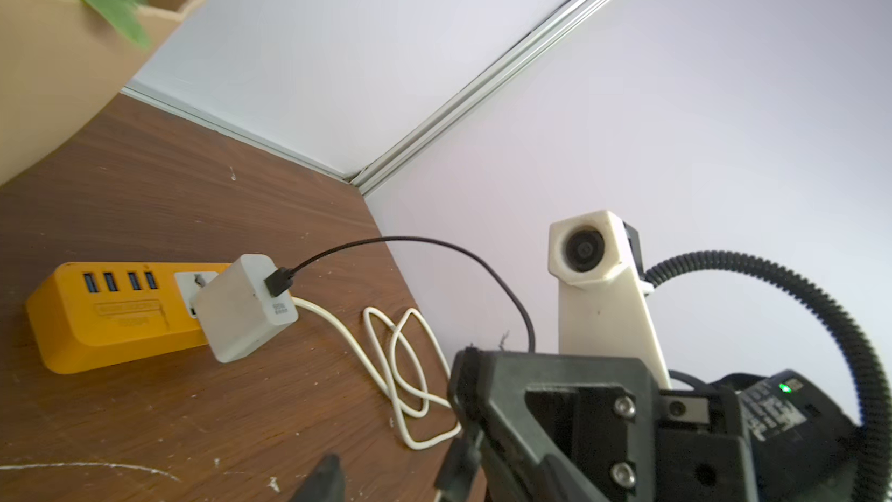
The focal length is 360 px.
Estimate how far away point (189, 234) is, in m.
0.31
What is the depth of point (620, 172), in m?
0.56
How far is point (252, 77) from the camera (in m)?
0.42
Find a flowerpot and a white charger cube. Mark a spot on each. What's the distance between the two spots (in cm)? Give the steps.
Flowerpot: pixel (26, 62), depth ≈ 9.1 cm
White charger cube: pixel (241, 316), depth ≈ 23.3 cm
Gap across the image ≈ 8.5 cm
Depth gap = 23.3 - 9.1 = 14.2 cm
Straight-line distance = √(gap across the image² + depth gap²) = √(8.5² + 14.2²) = 16.5 cm
